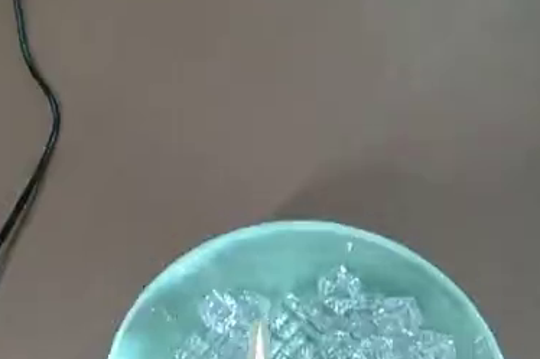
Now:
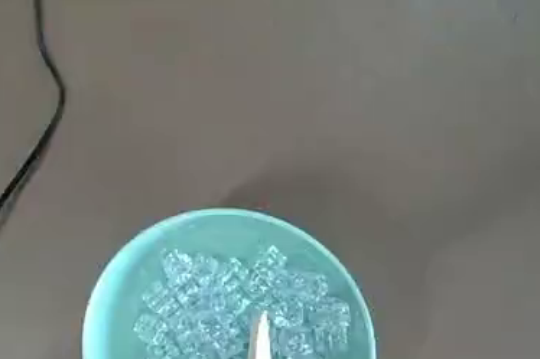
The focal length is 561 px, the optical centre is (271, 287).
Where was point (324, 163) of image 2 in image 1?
[391, 158]
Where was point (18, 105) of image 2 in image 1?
[4, 135]
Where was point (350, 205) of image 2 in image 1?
[431, 208]
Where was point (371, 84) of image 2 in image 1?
[442, 50]
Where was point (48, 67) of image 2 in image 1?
[36, 83]
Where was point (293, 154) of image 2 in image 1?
[350, 152]
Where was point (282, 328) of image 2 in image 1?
out of view
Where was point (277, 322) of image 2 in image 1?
out of view
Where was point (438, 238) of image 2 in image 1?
out of view
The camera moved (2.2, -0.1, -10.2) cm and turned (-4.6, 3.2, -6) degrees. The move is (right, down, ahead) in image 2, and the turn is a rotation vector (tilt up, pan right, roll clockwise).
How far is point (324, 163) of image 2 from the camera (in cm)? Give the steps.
Match in image 1: (391, 158)
Lens distortion: small
Corrected for the turn = (391, 158) rotated by (4.6, -3.2, 6) degrees = (376, 123)
Shift in x = 376 - 324 = 52 px
Pixels from centre = 376 - 271 = 105 px
Depth = (focal length * move right - pixels from centre * move ahead) / shift = (561 * 2.2 - 105 * (-10.2)) / 52 = (1234.2 - (-1071)) / 52 = 2305.2 / 52 = 44.3 cm
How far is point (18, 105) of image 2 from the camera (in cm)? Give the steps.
Match in image 1: (4, 135)
Lens distortion: small
Corrected for the turn = (4, 135) rotated by (4.6, -3.2, 6) degrees = (-23, 50)
Shift in y = 50 - 105 = -55 px
Pixels from centre = 50 - 287 = -237 px
Depth = (focal length * move down - pixels from centre * move ahead) / shift = (561 * (-0.1) - (-237) * (-10.2)) / (-55) = (-56.1 - 2417.4) / (-55) = -2473.5 / (-55) = 45.0 cm
